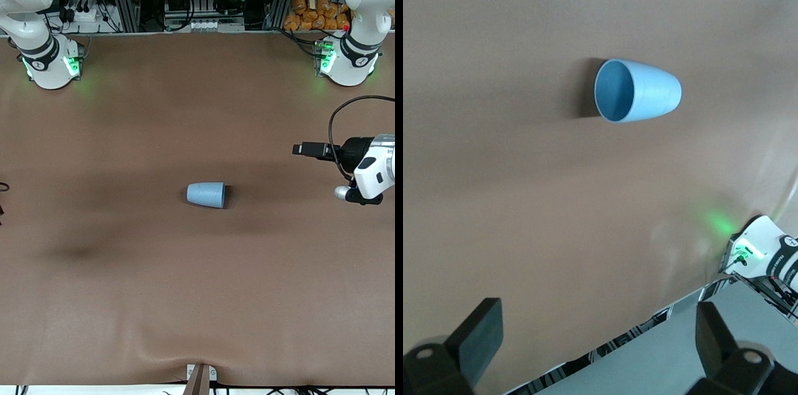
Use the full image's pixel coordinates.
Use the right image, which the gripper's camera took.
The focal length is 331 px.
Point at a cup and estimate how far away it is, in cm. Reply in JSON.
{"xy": [637, 90], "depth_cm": 38.8}
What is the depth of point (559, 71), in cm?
40.2
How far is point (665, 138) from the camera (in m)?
0.574
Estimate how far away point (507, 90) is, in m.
0.377
